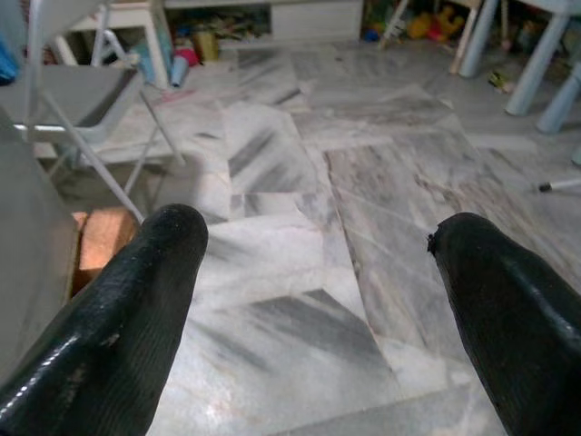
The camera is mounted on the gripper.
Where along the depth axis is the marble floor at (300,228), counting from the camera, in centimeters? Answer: 114.8cm.
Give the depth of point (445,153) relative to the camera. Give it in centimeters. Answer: 142.0cm.
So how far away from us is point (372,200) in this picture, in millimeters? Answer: 1234mm.
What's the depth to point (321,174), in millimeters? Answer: 1335mm.
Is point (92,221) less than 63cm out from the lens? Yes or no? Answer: No.
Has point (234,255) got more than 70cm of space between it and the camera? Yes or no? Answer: Yes.
